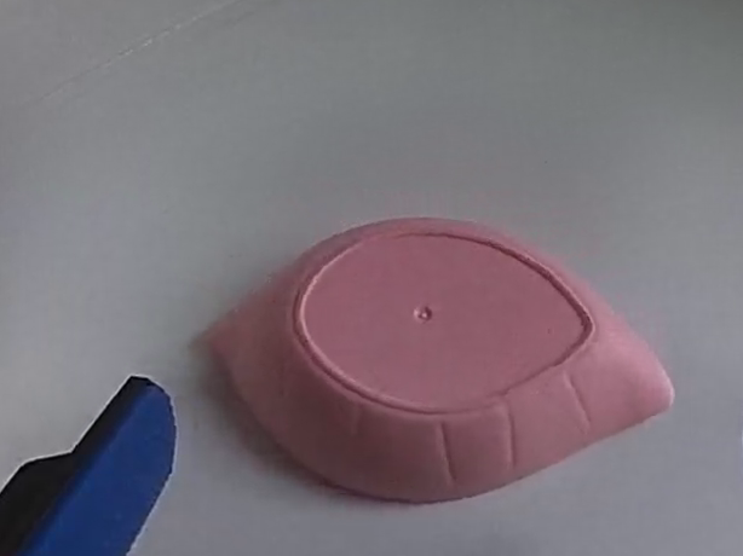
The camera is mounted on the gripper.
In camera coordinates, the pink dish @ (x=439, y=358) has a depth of 13.5cm.
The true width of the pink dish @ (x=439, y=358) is 7.0cm.
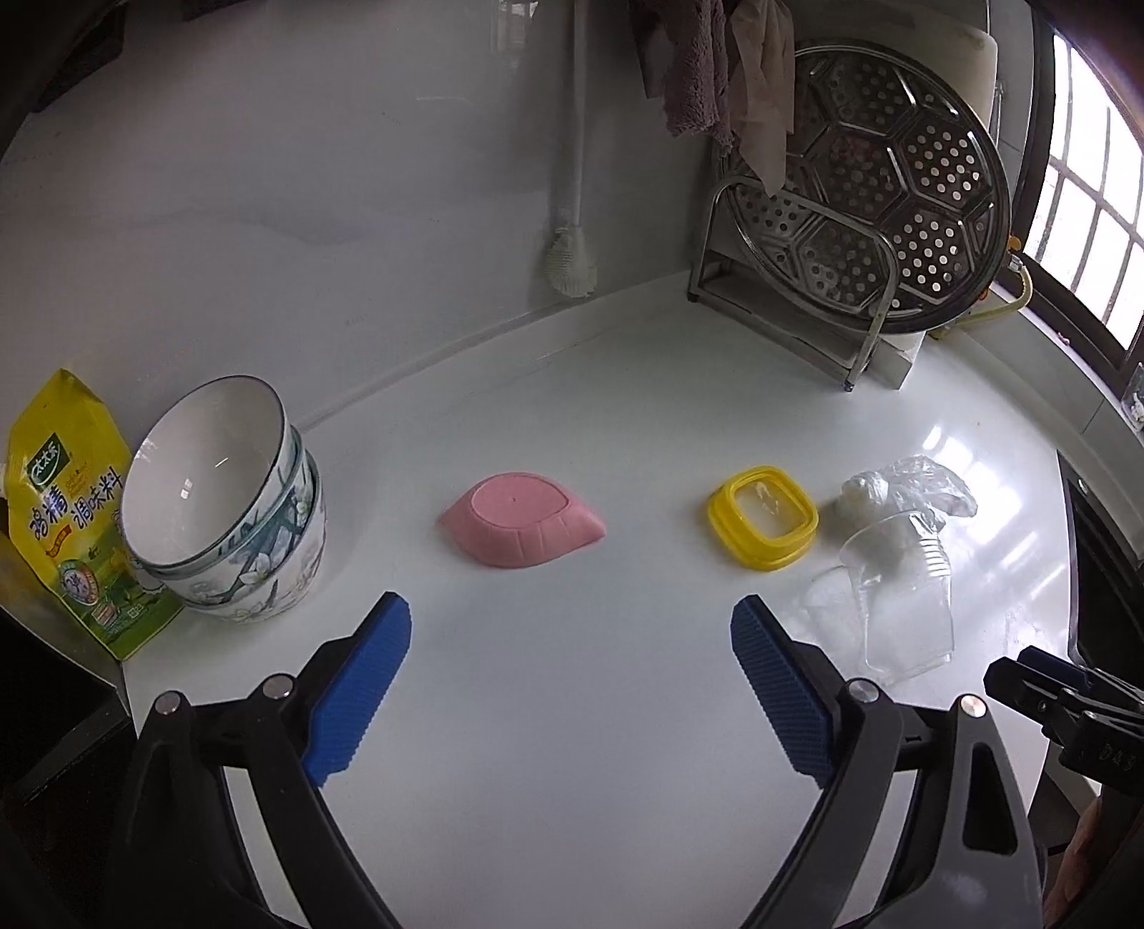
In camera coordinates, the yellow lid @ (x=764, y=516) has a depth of 27.5cm.
